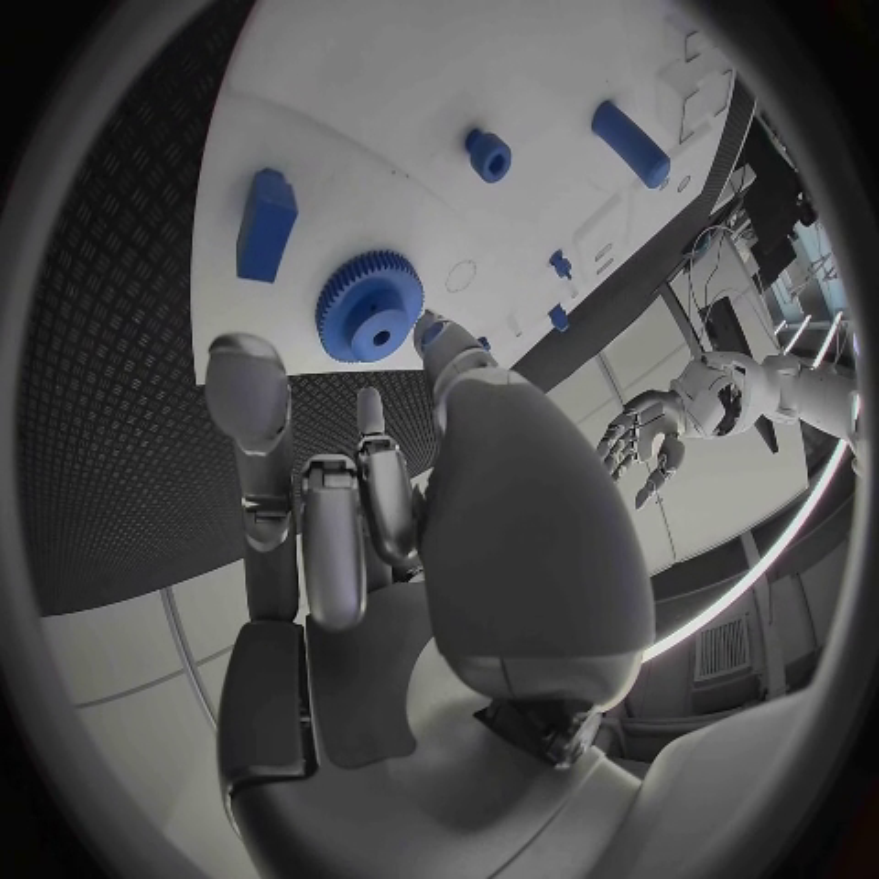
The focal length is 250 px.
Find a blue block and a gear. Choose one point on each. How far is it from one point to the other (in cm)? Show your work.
Blue block: at (268, 226), depth ≈ 4.9 cm
Gear: at (370, 303), depth ≈ 11.1 cm
Gap in the image plane ≈ 1.6 cm
Depth gap = 11.1 - 4.9 = 6.2 cm
Distance = √(gap in the image plane² + depth gap²) = √(1.6² + 6.2²) = 6.4 cm
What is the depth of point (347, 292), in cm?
10.3
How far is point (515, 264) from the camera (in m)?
0.170
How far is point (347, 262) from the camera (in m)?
0.102
